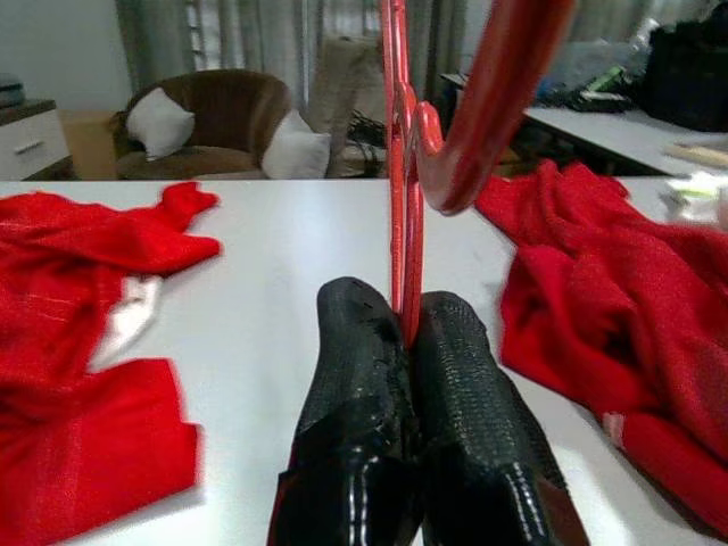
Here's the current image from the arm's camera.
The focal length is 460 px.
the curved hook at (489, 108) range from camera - 5 cm.
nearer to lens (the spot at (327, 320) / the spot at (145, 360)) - The spot at (327, 320).
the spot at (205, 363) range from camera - 33 cm.
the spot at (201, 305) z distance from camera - 39 cm.
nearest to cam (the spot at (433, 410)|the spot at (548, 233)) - The spot at (433, 410).
